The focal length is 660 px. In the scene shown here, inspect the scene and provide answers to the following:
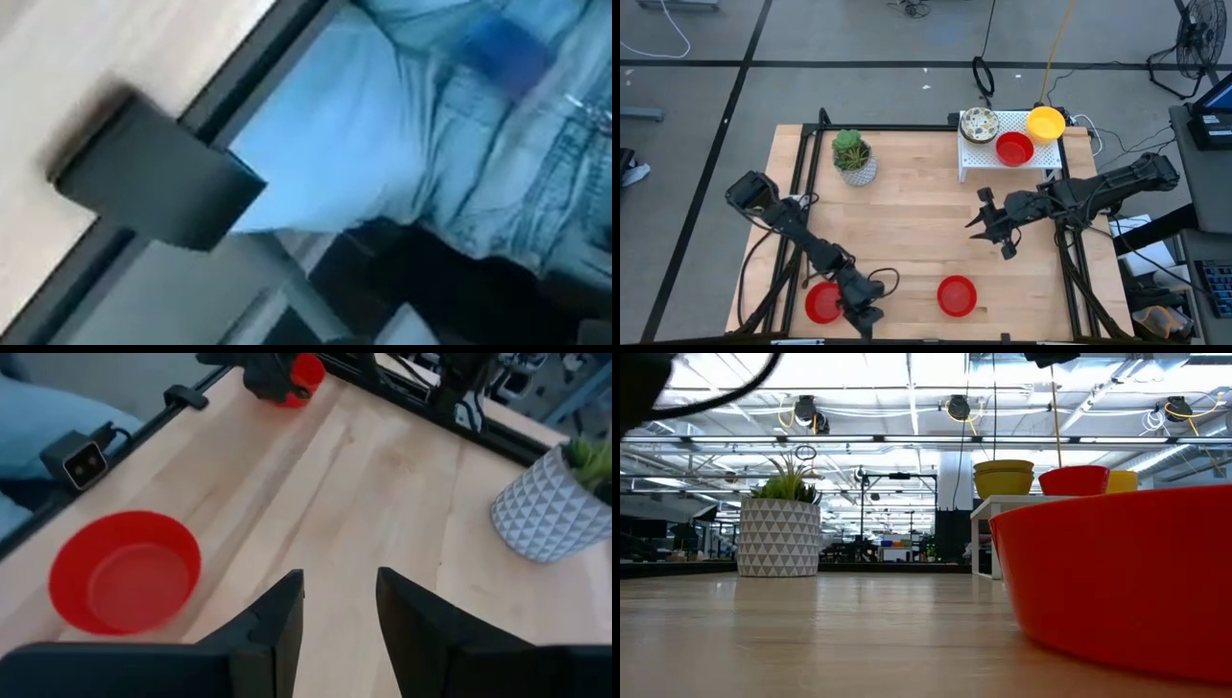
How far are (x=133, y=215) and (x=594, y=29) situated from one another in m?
0.457

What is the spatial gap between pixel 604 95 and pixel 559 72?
40 mm

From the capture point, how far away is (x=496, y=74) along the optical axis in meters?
0.518

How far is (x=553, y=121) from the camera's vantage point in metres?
0.502

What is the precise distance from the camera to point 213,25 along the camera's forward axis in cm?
14.2

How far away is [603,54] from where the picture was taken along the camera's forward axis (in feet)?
1.626

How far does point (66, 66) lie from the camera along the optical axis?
4.94 inches

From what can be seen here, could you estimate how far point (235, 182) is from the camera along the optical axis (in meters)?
0.160

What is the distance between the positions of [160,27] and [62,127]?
2.6cm

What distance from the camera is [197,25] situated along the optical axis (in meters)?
0.139

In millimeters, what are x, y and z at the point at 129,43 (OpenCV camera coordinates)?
(-32, -23, 131)

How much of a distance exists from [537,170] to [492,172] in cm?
3.6

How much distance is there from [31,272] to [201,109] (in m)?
0.049

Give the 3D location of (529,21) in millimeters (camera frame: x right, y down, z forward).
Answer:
(175, -119, 509)

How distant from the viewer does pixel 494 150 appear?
1.684ft

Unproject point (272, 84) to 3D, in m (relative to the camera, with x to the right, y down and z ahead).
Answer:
(-0.007, -0.021, 0.165)

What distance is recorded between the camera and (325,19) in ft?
0.541

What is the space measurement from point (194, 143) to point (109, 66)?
0.074ft
